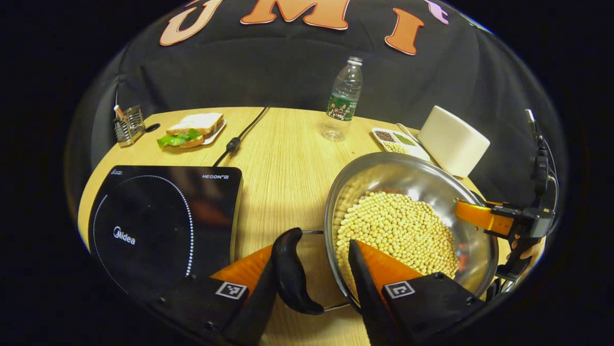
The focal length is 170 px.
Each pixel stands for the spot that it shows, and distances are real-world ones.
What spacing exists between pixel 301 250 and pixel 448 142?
0.45 metres

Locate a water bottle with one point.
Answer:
(342, 101)

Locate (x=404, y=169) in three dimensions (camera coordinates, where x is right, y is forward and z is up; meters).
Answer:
(0.154, 0.234, 0.006)

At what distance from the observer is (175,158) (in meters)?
0.27

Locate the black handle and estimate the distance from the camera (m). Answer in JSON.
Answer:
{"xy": [291, 271], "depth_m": 0.101}

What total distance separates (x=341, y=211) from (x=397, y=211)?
0.10 m

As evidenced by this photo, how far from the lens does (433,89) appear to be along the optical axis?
443 mm

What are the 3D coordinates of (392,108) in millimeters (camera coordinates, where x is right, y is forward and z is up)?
(336, 553, 290)

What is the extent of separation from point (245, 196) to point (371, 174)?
7.18 inches

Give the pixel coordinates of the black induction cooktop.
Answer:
(158, 223)

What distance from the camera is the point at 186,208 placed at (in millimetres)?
137

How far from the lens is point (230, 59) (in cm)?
39.4

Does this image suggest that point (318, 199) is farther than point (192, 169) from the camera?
Yes

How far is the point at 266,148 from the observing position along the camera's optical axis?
0.33 metres

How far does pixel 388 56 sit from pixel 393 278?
633 mm

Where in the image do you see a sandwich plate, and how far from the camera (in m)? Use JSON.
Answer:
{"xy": [192, 130], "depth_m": 0.278}

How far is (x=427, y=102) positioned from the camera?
50.4 centimetres

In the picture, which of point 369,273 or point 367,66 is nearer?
point 369,273

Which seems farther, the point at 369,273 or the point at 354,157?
the point at 354,157

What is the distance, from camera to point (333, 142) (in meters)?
0.39

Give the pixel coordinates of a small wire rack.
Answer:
[129, 123]

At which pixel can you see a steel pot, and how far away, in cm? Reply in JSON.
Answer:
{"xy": [398, 174], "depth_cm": 23.7}

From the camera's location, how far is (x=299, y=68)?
0.45 meters
